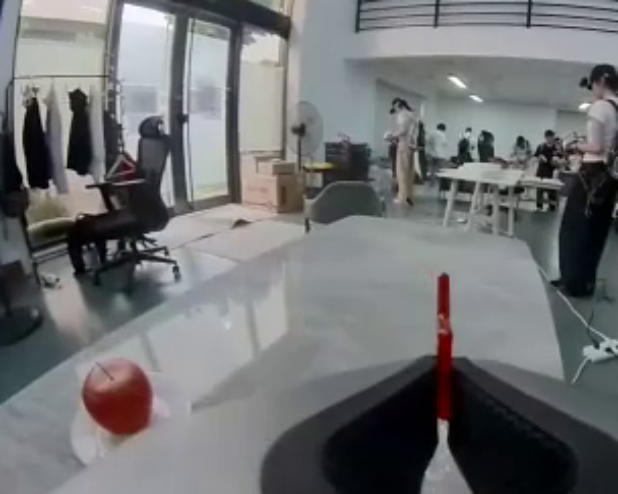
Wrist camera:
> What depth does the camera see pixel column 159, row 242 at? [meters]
about 3.202 m
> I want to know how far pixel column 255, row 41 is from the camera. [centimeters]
about 416.0 cm
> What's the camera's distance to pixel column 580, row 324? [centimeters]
about 137.4 cm
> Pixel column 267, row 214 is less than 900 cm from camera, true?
yes
